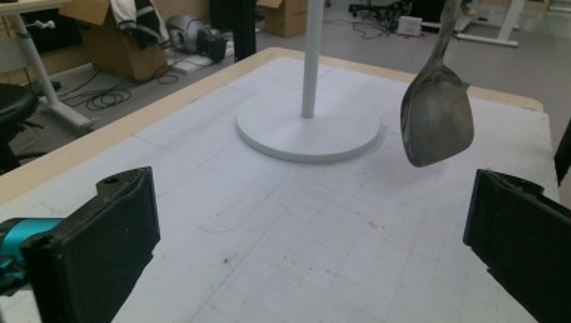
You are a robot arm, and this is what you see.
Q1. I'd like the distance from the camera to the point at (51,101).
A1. 1.73 m

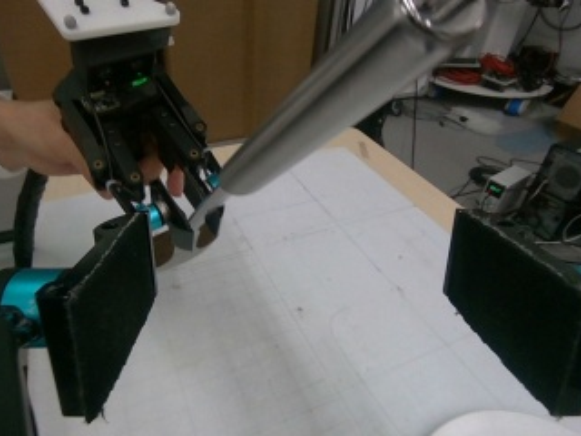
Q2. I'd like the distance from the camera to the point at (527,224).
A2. 1.71 m

